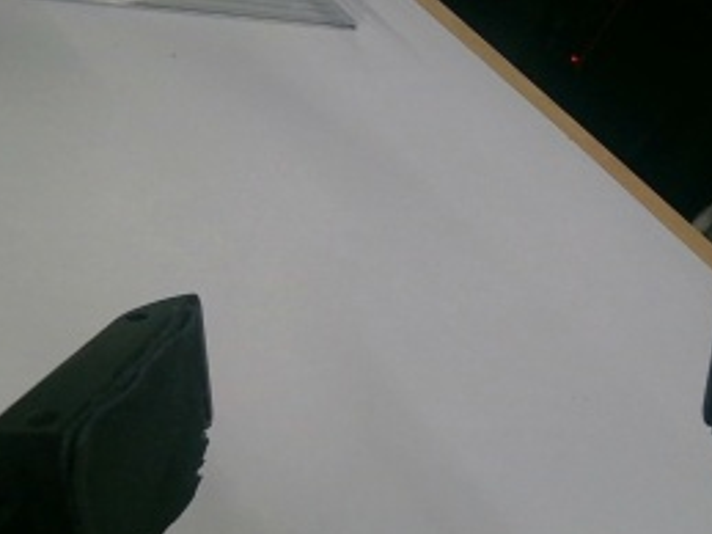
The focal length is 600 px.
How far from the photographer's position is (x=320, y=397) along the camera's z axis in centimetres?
20.0

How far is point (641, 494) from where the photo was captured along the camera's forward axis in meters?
0.224

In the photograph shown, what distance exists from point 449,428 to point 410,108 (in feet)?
0.742

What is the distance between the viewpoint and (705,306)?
34.9 centimetres

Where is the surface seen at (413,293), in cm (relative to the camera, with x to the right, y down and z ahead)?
(2.5, 1.1, 25.4)

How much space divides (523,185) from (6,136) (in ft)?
0.876

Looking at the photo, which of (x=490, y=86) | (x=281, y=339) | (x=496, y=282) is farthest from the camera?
(x=490, y=86)

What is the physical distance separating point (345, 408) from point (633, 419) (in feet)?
0.452

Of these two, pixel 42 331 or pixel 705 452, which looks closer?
pixel 42 331

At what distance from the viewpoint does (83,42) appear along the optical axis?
0.939 feet

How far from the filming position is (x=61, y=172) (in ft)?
0.740

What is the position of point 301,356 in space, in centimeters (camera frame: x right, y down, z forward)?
(-1.8, 3.1, 20.9)

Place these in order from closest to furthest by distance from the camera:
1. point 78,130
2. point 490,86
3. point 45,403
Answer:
1. point 45,403
2. point 78,130
3. point 490,86

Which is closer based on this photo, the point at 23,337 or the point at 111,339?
the point at 111,339

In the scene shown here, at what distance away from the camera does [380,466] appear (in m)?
0.190

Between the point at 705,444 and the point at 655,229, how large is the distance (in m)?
0.180

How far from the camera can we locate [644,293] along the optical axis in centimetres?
33.3

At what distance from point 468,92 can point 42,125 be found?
28.7 cm

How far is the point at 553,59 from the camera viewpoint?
1.775m

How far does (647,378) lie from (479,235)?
4.25 inches

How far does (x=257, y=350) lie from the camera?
0.666ft

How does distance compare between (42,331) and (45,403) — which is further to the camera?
(42,331)

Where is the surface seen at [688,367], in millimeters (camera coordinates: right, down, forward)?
(174, 52, 297)
